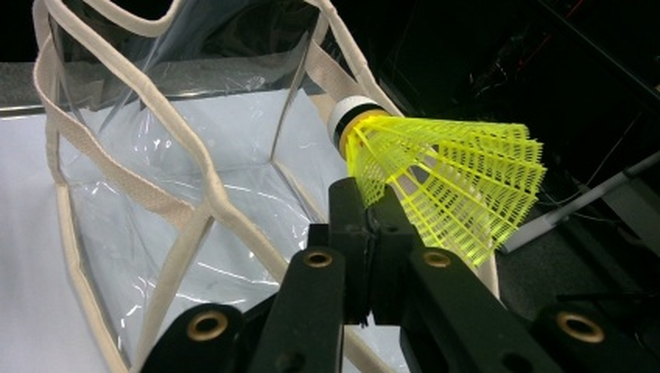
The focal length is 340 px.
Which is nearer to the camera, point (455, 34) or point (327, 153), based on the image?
point (327, 153)

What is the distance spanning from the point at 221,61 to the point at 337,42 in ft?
0.360

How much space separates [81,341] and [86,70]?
20.5 centimetres

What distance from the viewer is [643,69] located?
112.2 centimetres

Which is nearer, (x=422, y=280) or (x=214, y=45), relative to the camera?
(x=422, y=280)

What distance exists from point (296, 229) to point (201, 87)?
174 mm

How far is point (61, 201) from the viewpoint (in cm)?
31.1

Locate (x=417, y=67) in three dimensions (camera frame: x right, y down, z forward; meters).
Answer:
(0.417, -0.559, 1.590)

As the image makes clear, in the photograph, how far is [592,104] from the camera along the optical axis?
133.5 cm

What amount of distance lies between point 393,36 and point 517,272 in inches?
40.72

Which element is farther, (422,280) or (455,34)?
(455,34)

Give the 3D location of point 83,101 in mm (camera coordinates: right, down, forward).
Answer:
(-159, -55, 217)

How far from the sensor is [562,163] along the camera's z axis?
153.7cm

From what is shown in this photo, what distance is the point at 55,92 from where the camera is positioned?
7.48 inches

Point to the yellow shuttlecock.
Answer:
[436,176]

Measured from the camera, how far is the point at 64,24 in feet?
0.574

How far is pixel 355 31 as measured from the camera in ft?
4.471

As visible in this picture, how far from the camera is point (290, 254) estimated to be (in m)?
0.355
